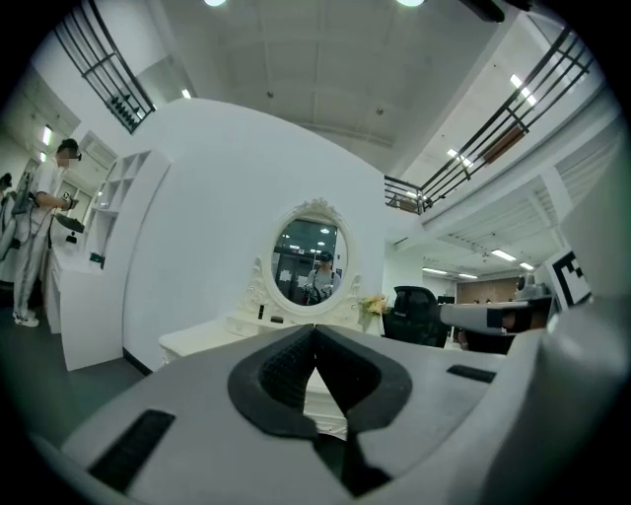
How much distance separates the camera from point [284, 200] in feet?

About 3 feet from the camera.

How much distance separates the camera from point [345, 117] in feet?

About 12 feet from the camera.

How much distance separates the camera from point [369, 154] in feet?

About 14 feet from the camera.

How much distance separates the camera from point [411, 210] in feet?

About 10 feet from the camera.

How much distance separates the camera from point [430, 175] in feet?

About 12 feet from the camera.

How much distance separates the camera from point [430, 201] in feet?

About 10 feet from the camera.

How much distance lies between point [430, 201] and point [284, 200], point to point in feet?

Estimated: 13 feet.

